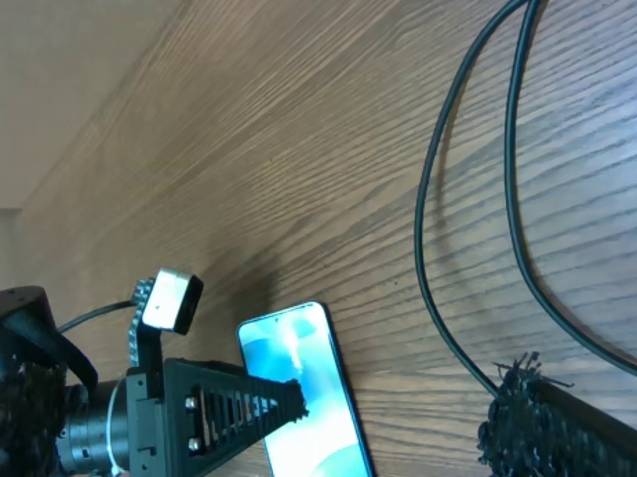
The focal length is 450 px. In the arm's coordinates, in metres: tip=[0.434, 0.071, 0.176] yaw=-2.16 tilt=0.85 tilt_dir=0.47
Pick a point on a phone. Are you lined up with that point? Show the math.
Phone: pixel (316, 447)
Where the gripper would land if lowered vertically: (540, 282)
Gap right in the image: about -0.146 m
Gap up in the image: about -0.142 m
Image right, in the arm's axes = (cos(yaw), sin(yaw)) = (cos(-2.16), sin(-2.16)) = (-0.556, -0.831)
Image up, in the arm's axes = (-sin(yaw), cos(yaw)) = (0.831, -0.556)
Move = gap right * image right + gap up * image up = -0.146 * (-0.556, -0.831) + (-0.142) * (0.831, -0.556) = (-0.037, 0.200) m
New position = tip + move = (0.434, 0.071) + (-0.037, 0.200) = (0.397, 0.271) m
Length of the move = sqrt((-0.037)^2 + 0.200^2) = 0.203 m
Lined up (within 0.02 m)? 0.203 >= 0.02, so no
